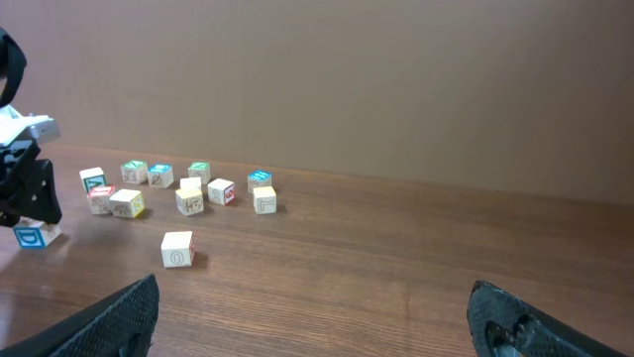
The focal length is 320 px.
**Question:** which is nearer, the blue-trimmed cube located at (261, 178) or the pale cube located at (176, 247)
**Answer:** the pale cube

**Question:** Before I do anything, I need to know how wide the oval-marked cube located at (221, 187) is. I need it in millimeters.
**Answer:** 39 mm

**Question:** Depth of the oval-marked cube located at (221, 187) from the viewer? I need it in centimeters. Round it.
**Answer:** 49 cm

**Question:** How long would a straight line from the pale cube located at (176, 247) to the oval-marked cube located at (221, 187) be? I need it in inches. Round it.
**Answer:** 6 in

